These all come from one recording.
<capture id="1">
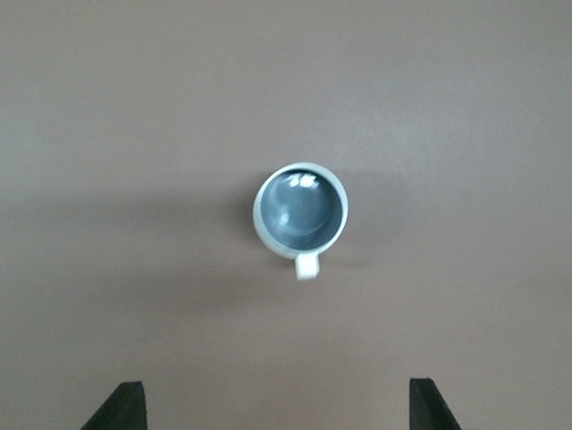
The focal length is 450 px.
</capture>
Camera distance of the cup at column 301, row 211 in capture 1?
~460mm
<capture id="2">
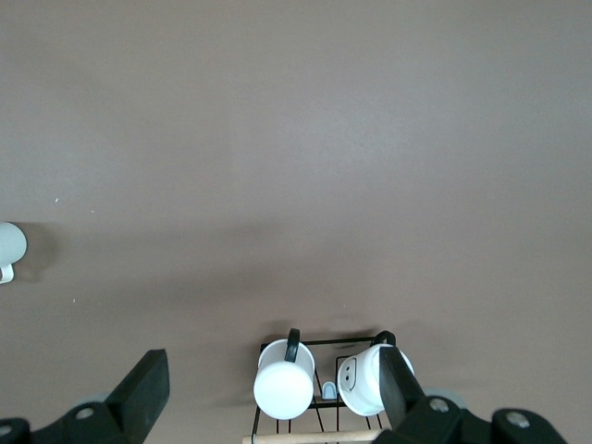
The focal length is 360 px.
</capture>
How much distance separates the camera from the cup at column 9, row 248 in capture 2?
~588mm
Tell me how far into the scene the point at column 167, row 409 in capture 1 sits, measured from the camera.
~519mm
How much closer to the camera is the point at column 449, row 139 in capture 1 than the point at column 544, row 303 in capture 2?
159mm
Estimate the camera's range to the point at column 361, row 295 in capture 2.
~639mm
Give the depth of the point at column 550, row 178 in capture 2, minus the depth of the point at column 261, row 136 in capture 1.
120mm
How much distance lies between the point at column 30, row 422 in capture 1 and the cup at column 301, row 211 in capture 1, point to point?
~403mm
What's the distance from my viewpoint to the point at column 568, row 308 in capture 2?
~639mm
